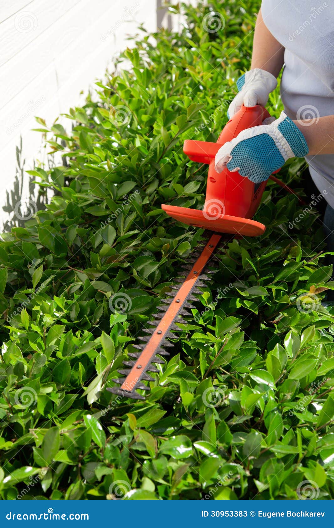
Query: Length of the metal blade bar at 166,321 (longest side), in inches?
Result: around 15.1 in
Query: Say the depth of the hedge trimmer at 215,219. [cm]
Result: Looks like 142.5 cm.
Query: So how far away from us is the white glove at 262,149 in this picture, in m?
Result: It's roughly 1.447 m from the lens.
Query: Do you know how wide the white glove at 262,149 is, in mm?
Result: 107 mm, roughly.
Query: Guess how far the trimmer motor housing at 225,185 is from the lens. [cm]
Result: It's 149.6 cm away.
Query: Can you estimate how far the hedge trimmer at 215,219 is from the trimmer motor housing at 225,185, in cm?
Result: It's about 11.1 cm.
